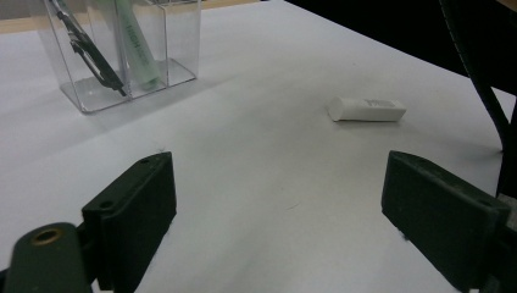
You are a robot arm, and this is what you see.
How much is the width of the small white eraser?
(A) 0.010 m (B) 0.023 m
(B)
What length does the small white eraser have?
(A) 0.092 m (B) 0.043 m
(A)
